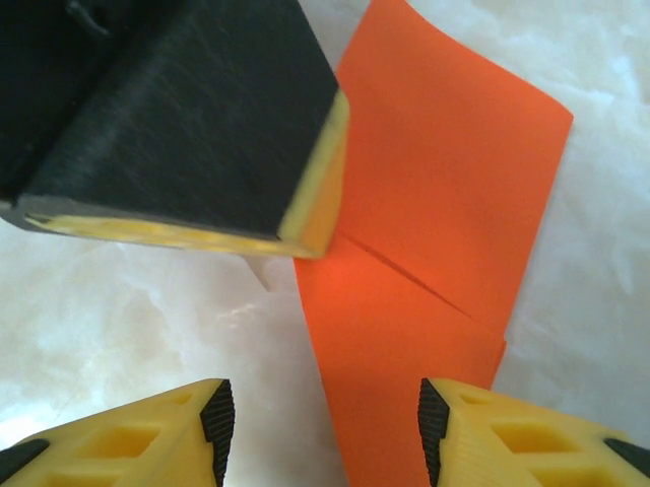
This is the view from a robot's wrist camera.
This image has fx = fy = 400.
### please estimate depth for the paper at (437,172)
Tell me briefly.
Approximately 0.160 m.

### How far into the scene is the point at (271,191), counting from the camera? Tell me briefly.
It's 0.069 m away.

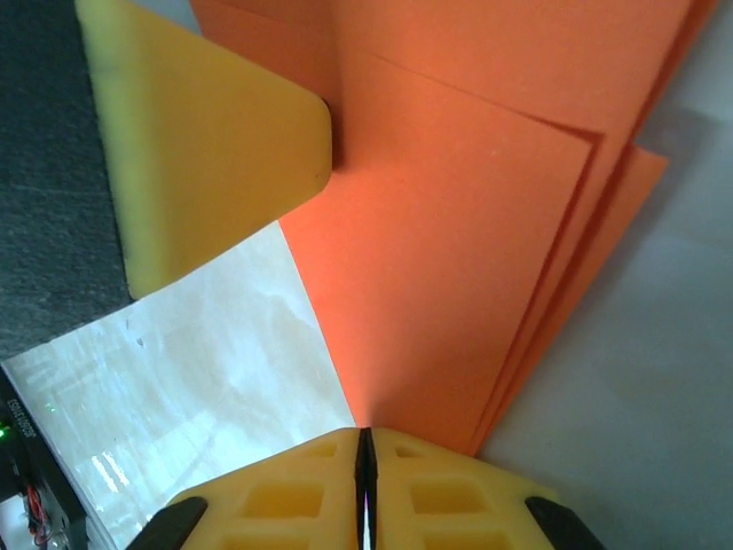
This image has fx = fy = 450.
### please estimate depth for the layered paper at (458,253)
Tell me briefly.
Approximately 0.070 m.

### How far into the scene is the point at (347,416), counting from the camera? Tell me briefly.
It's 0.099 m away.

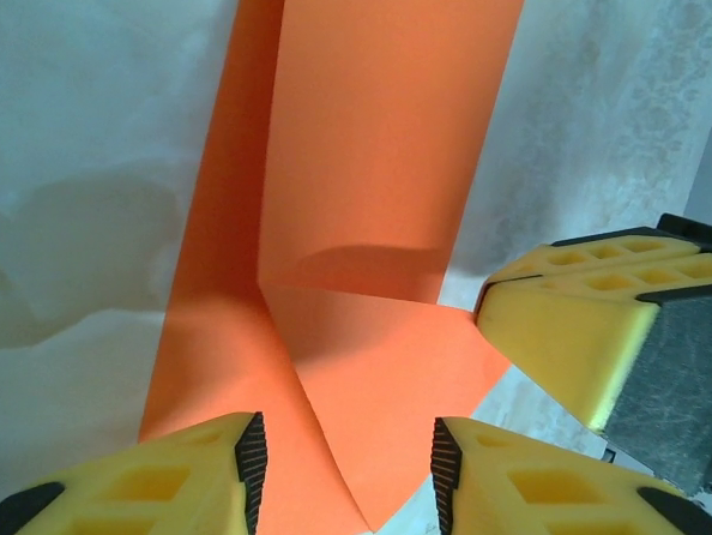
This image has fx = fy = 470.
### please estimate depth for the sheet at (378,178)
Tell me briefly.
Approximately 0.123 m.

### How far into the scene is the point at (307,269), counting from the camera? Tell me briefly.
It's 0.114 m away.

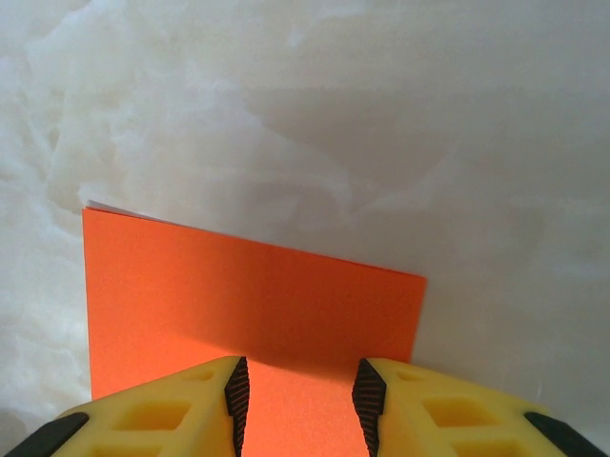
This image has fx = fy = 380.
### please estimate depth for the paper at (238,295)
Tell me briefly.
Approximately 0.099 m.

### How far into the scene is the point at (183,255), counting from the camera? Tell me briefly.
It's 0.101 m away.

